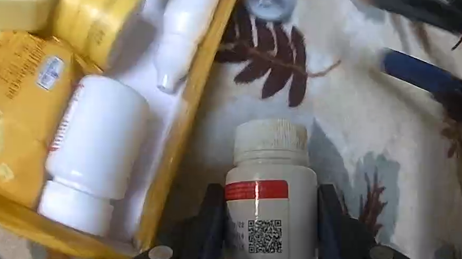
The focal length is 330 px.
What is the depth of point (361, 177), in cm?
21.2
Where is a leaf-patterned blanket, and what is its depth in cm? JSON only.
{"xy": [359, 131], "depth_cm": 22.5}
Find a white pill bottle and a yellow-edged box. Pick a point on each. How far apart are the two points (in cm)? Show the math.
White pill bottle: at (269, 173), depth ~ 10.5 cm
Yellow-edged box: at (209, 50), depth ~ 15.2 cm
Gap in the image plane ~ 5.7 cm
Depth gap = 15.2 - 10.5 = 4.7 cm
Straight-line distance = sqrt(gap in the image plane**2 + depth gap**2) = sqrt(5.7**2 + 4.7**2) = 7.4 cm
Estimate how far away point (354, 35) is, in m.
0.26
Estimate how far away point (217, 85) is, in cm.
17.9
